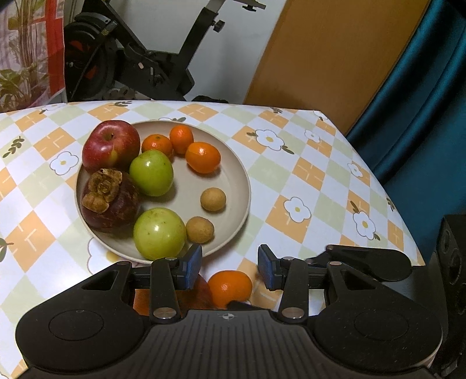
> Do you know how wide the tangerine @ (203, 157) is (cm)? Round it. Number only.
4
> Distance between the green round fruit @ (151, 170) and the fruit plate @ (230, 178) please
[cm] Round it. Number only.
10
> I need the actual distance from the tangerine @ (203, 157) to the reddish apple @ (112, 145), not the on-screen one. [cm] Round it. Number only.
10
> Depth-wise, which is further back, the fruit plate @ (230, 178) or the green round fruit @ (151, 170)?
fruit plate
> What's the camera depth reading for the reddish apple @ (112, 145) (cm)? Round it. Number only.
17
